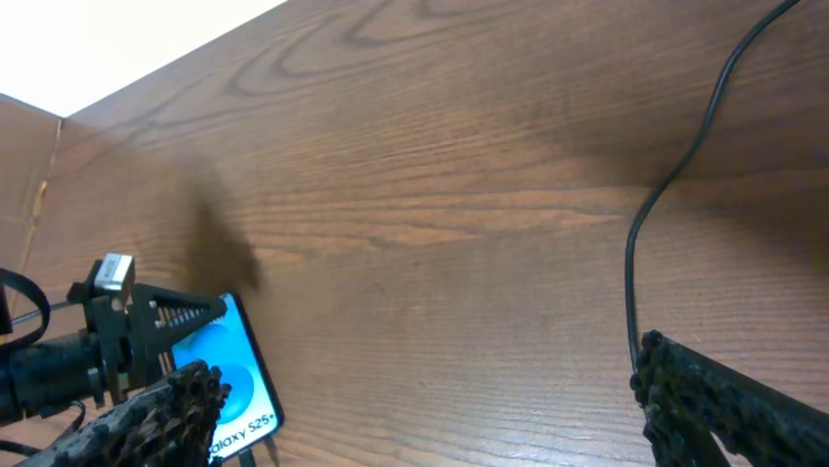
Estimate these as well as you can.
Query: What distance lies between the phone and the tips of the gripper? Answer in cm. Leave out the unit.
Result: 38.5
